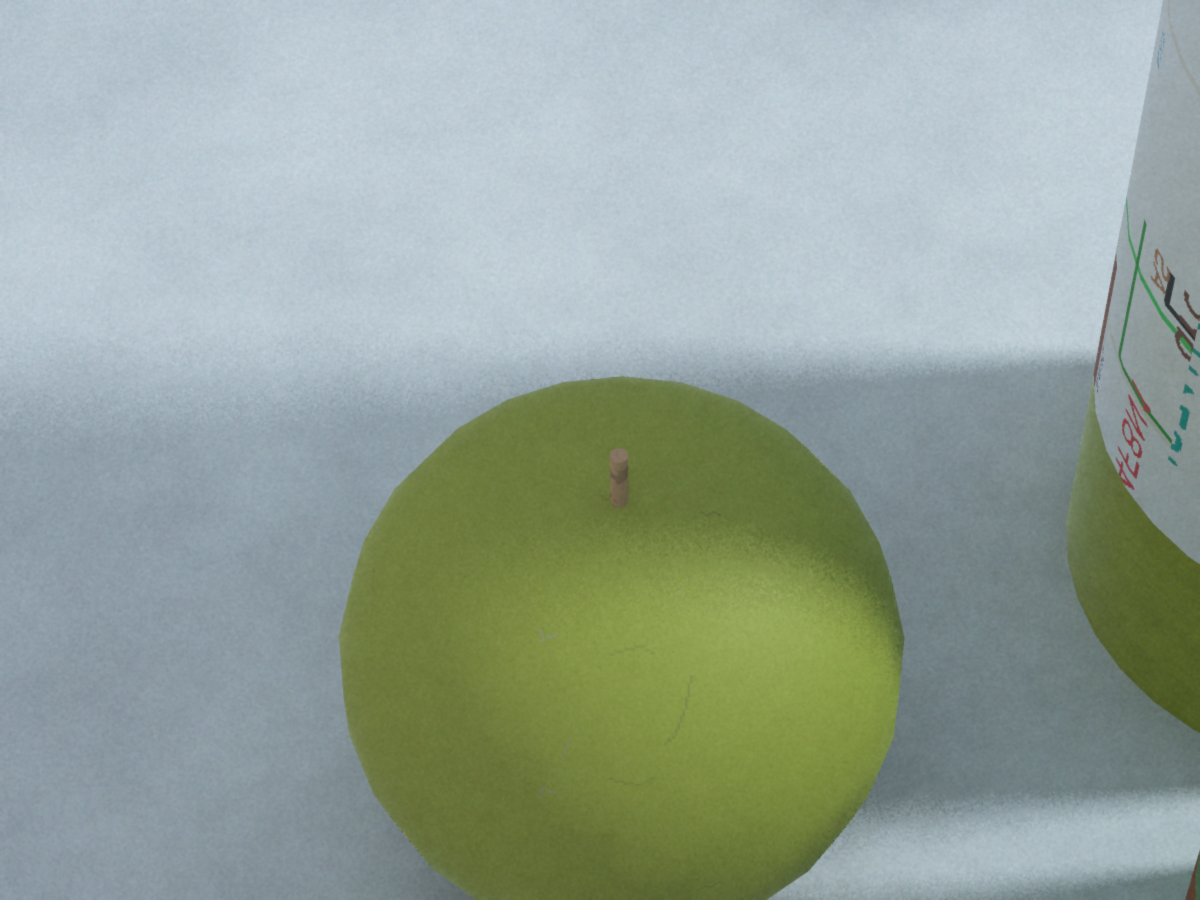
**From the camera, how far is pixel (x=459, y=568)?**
40.9 cm

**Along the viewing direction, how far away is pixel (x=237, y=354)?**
52.6 cm

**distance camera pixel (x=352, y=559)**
49.8 cm

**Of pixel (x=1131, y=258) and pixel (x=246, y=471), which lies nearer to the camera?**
pixel (x=1131, y=258)

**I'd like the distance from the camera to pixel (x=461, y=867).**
42.0 cm

